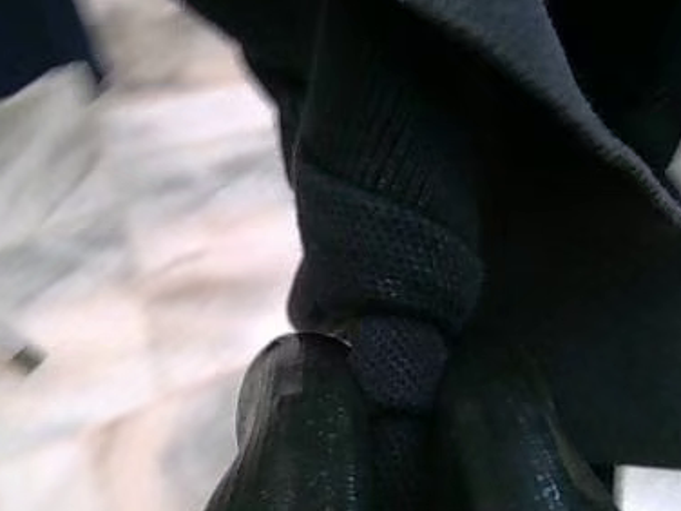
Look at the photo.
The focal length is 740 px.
Prompt: Quick one: the surface at <31, 497> nearer the lens than the surface at <169, 256>?
a) No b) Yes
Response: b

Prompt: Quick one: the surface at <133, 428> nearer the lens than the surface at <401, 401>?
a) No b) Yes
Response: a

Prompt: Quick one: the surface at <230, 488> nearer the lens than the surface at <0, 462>?
a) No b) Yes
Response: b

Prompt: How far off is the surface at <167, 453> from whoever took this picture?
a) 870.1 cm b) 192.1 cm c) 90.3 cm d) 408.9 cm
Response: c

Prompt: How far is it from the surface at <133, 428> over to the surface at <167, 453>?
a) 6.2 cm b) 2.9 cm
Response: a

Prompt: Give the 3D distance separating the surface at <230, 488> and the surface at <169, 256>.
a) 64.0 cm b) 263.0 cm c) 164.2 cm d) 102.5 cm
Response: d

